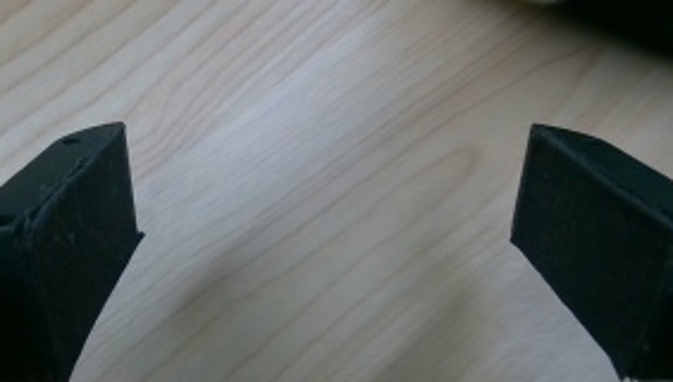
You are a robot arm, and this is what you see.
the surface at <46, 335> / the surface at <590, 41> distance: 14.5 centimeters
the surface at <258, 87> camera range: 13.5 centimeters
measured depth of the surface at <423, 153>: 12.9 centimeters
